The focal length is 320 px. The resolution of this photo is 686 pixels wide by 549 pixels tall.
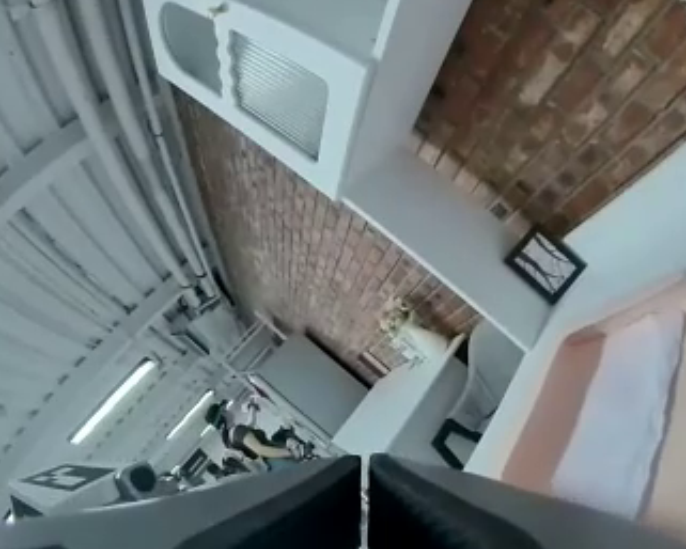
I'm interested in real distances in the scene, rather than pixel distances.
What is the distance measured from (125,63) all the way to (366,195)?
4.812ft

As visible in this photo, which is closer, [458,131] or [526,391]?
[526,391]

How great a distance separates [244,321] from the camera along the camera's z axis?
446.1cm

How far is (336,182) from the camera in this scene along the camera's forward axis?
625 mm

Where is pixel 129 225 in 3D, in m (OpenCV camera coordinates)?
(-1.659, -0.401, 2.309)

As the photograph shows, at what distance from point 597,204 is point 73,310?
3289 millimetres

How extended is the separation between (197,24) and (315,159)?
1.266 ft

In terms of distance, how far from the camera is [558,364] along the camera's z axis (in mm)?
375

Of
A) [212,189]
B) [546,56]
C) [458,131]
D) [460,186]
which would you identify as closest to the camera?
[546,56]

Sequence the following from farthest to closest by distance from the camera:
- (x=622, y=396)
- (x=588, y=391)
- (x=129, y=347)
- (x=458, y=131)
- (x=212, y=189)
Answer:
(x=129, y=347)
(x=212, y=189)
(x=458, y=131)
(x=588, y=391)
(x=622, y=396)

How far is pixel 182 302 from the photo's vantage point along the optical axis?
343.3cm

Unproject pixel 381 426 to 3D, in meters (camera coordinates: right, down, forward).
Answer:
(0.154, 0.628, 1.249)

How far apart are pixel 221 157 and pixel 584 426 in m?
1.818

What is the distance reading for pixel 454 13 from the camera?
0.450m

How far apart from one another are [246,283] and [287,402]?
3.880ft

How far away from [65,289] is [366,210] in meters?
2.619

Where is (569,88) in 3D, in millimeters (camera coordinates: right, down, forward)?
(417, -361, 491)

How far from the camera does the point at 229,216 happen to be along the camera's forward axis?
2.137m

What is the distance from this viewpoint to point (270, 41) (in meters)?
0.475

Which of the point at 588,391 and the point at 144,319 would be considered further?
the point at 144,319

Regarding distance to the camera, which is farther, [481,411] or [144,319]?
[144,319]

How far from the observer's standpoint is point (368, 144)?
0.599 metres

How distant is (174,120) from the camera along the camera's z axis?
1681 millimetres
